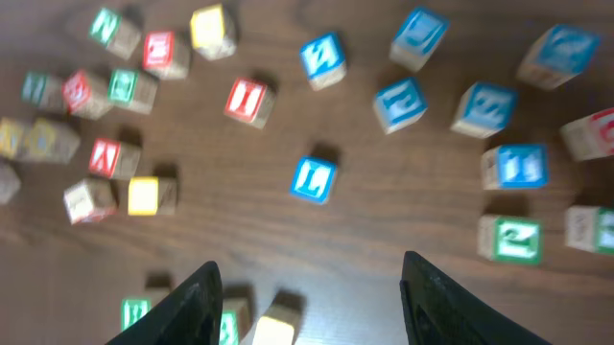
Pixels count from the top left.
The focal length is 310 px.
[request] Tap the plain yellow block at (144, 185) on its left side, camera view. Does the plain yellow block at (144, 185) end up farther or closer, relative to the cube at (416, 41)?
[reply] closer
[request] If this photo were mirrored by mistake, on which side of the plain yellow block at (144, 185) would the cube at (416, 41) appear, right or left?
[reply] left
